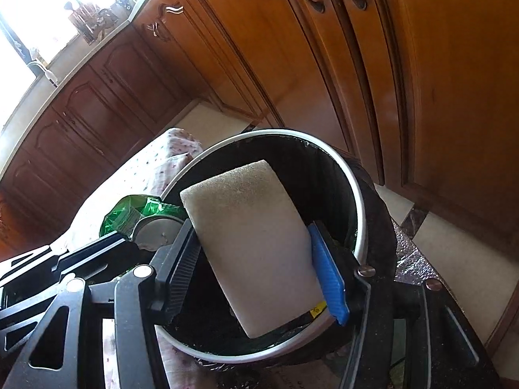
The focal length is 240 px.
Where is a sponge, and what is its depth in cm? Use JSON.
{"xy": [251, 246], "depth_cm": 10.2}
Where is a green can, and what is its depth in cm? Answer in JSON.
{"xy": [129, 213], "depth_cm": 16.8}
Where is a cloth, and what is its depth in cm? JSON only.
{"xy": [153, 170], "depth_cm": 34.5}
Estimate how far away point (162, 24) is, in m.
0.83
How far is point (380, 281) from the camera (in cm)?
6.7
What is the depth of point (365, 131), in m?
0.46
